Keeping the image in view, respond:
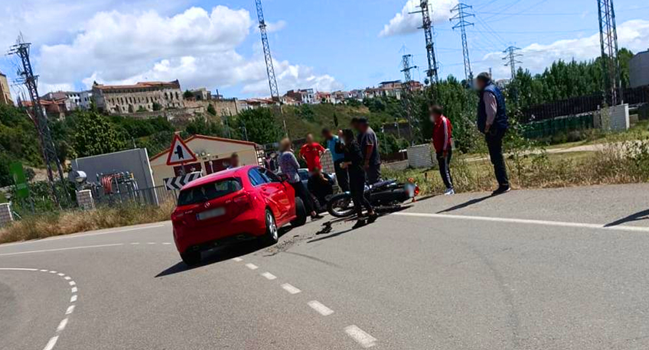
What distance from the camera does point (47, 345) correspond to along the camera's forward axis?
6.84m

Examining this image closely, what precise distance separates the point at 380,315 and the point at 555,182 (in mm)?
7115

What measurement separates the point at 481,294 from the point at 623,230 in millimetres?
2388

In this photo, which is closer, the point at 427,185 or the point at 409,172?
the point at 427,185

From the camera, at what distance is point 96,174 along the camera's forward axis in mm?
41240

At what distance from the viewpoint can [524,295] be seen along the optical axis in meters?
5.26

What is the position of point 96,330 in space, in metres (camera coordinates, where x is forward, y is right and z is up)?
(7.08, -2.86, -1.95)

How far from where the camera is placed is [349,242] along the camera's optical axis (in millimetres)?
9497

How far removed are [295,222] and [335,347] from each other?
8555 millimetres

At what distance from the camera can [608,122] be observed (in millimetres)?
18055

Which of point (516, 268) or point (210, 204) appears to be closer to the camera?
point (516, 268)

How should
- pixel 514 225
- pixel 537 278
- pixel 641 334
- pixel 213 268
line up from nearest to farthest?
pixel 641 334 < pixel 537 278 < pixel 514 225 < pixel 213 268

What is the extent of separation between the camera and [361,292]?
6335mm

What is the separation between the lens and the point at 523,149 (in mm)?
12290

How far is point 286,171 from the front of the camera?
13.5 m

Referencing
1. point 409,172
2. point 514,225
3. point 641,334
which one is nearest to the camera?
point 641,334

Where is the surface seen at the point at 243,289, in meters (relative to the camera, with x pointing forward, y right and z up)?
(7.71, -1.11, -1.56)

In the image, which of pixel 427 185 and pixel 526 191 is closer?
pixel 526 191

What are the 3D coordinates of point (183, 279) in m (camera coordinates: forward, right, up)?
(9.33, -2.32, -1.72)

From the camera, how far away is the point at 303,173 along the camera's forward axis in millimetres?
16527

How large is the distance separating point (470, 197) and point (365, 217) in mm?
2333

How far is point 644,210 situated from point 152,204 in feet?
63.4

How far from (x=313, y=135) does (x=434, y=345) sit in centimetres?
1186
